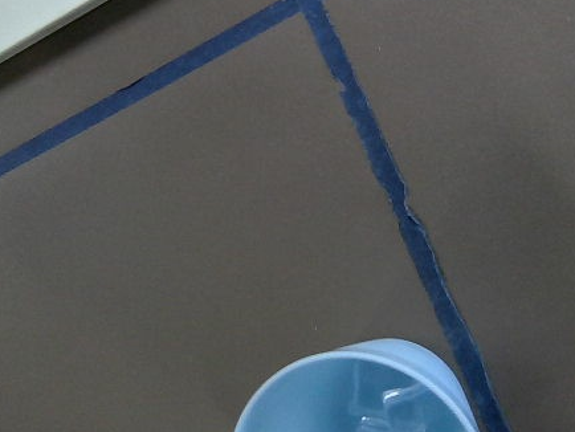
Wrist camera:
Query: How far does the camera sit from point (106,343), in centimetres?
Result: 29.6 centimetres.
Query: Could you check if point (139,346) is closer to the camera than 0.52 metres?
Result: Yes.
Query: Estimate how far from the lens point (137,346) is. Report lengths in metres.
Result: 0.291 metres.
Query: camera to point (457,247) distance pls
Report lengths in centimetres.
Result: 24.7 centimetres.
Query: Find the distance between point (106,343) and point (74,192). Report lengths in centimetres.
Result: 7.5 centimetres.
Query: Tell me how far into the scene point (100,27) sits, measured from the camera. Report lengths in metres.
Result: 0.300 metres.
